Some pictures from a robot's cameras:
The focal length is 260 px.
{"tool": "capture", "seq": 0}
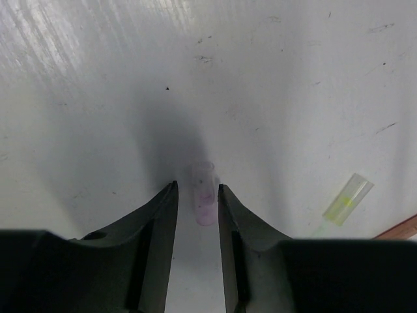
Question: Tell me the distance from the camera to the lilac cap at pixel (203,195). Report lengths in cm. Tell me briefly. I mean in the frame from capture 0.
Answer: Close to 16.0 centimeters.

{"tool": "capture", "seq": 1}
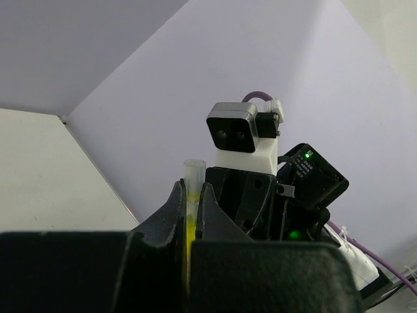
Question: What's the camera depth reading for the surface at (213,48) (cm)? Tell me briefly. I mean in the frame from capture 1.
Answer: Depth: 76.7 centimeters.

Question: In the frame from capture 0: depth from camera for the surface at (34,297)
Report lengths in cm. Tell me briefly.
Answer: Approximately 3.3 centimeters.

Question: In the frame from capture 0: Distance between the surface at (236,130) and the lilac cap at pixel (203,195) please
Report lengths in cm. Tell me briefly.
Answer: Around 4.6 centimeters, point to point.

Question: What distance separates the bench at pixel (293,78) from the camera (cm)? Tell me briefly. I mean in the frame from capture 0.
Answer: It's 14.1 centimeters away.

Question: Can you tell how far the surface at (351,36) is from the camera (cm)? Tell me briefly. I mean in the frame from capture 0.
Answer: Roughly 13.8 centimeters.

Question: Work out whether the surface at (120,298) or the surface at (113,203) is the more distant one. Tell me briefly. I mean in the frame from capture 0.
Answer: It would be the surface at (113,203).

